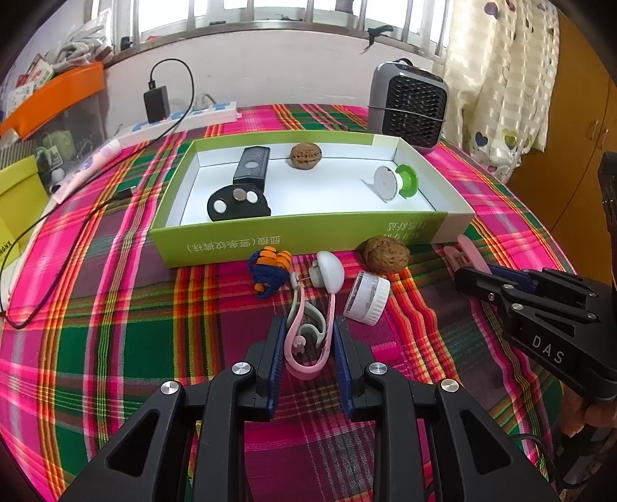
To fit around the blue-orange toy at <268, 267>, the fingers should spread 1 inch.
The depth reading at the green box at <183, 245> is 5 inches.
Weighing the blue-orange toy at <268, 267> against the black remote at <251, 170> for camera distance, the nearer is the blue-orange toy.
